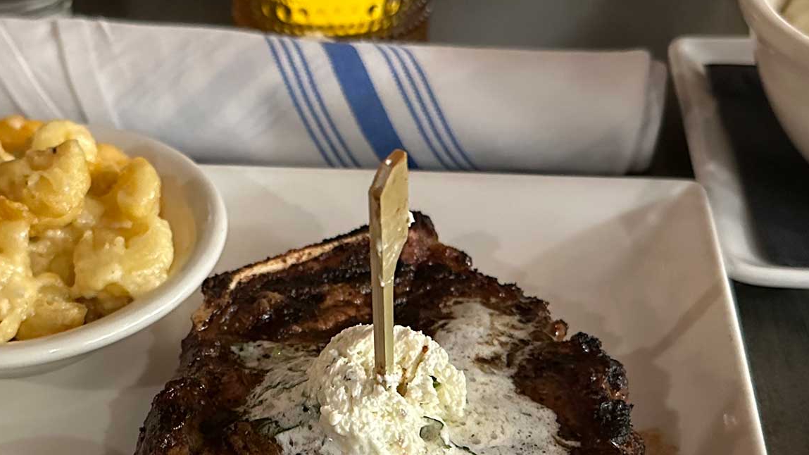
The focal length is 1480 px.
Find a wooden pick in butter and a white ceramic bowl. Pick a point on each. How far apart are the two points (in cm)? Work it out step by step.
Wooden pick in butter: pixel (386, 248), depth: about 32.5 cm
White ceramic bowl: pixel (15, 356), depth: about 38.7 cm
Difference in the image plane: about 9.3 cm
Depth difference = 38.7 - 32.5 = 6.2 cm
Total distance = sqrt(difference in the image plane^2 + depth difference^2) = sqrt(9.3^2 + 6.2^2) = 11.2 cm
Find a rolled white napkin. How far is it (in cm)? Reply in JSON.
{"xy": [300, 94], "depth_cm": 48.2}
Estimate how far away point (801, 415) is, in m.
0.41
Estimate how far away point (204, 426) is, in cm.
35.9
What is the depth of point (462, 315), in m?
0.38
